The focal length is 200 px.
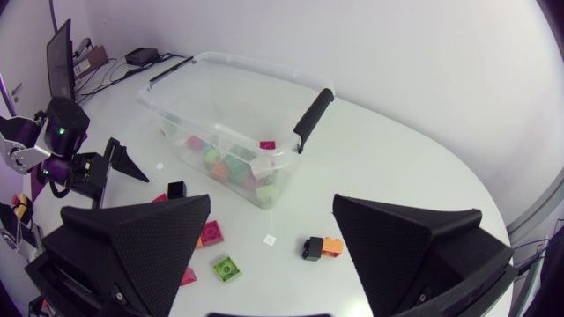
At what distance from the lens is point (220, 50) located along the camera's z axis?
705 millimetres

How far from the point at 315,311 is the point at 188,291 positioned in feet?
0.631

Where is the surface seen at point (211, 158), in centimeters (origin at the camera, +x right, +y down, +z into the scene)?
(-9.1, 1.4, 28.6)

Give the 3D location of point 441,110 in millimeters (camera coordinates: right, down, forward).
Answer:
(479, -109, 420)

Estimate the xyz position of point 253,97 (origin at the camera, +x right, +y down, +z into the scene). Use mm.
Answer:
(-40, -99, 380)

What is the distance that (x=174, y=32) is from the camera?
752 millimetres

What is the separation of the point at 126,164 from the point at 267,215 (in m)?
0.259

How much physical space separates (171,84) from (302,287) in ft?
1.348

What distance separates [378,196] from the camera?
1.145 feet

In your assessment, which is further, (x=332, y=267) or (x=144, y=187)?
(x=144, y=187)

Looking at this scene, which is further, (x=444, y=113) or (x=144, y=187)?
(x=444, y=113)

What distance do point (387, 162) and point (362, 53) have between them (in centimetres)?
29.8

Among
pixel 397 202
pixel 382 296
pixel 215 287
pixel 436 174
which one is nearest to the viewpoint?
pixel 382 296

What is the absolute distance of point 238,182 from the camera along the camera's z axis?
304mm

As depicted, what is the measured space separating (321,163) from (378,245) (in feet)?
1.151

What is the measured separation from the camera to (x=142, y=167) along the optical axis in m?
0.385

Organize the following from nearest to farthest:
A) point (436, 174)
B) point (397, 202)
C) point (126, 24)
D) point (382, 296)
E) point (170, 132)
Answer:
point (382, 296) < point (170, 132) < point (397, 202) < point (436, 174) < point (126, 24)

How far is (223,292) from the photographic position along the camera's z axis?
23.4 centimetres

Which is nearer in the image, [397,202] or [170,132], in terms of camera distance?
[170,132]

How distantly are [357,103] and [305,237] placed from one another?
443mm

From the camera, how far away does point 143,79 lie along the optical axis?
0.692 metres

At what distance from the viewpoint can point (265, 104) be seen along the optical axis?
1.231 ft

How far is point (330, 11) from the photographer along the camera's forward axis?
1.409 feet
